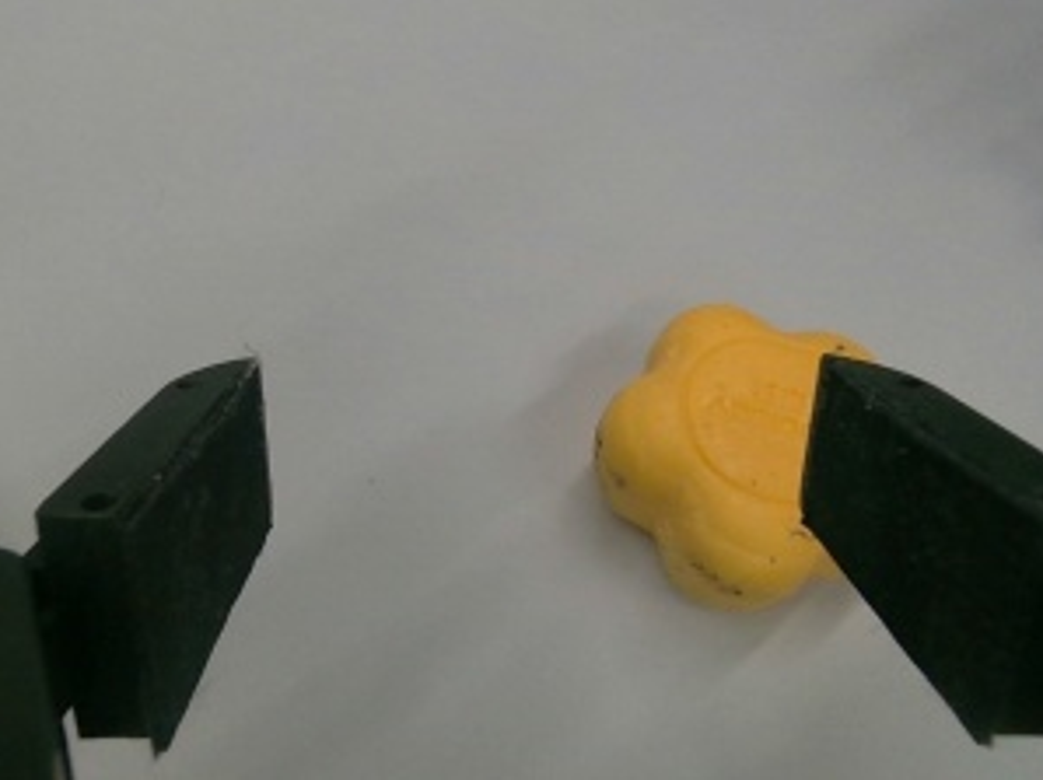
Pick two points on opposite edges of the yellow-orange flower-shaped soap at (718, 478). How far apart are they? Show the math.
True size ≈ 6.3 cm
Endpoints: (699, 600), (746, 313)
Apparent size = sqrt((746 - 699)^2 + (600 - 313)^2) = 291 px
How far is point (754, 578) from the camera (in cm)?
14.0
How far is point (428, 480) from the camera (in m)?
0.181
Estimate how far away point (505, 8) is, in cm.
28.0
